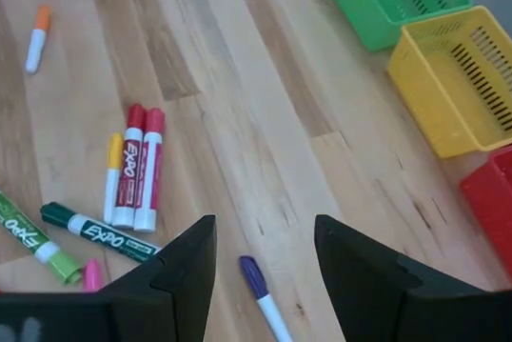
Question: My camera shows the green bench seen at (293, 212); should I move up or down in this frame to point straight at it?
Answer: not found

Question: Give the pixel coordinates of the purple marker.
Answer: (262, 296)

